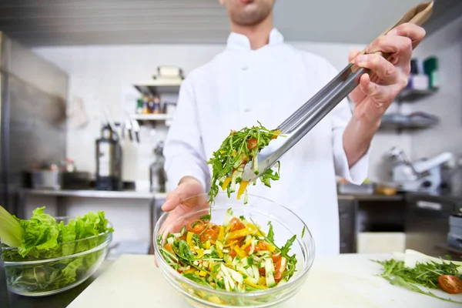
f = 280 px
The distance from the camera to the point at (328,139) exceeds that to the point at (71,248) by 30.2 cm.
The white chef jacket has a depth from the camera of 76.7 cm.
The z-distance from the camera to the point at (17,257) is 43.9 cm.
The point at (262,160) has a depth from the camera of 45.7 cm.
